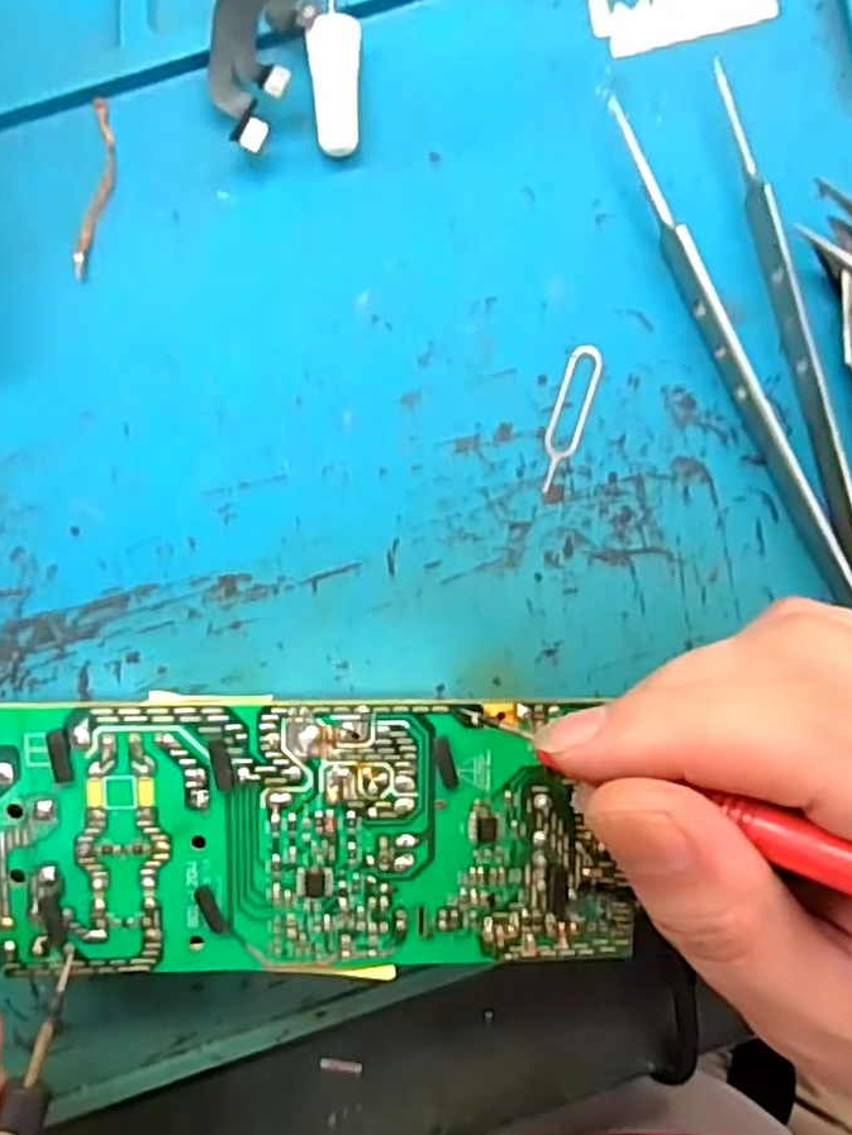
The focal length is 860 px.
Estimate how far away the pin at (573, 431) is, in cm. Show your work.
Edge pixels: (593, 345), (543, 500)
True size ≈ 3.7 cm
Size in the image = √((593 - 543)² + (500 - 345)²) = 163 px
Distance = focal length · true size / size in the image = 860 · 3.7 / 163 = 19.5 cm
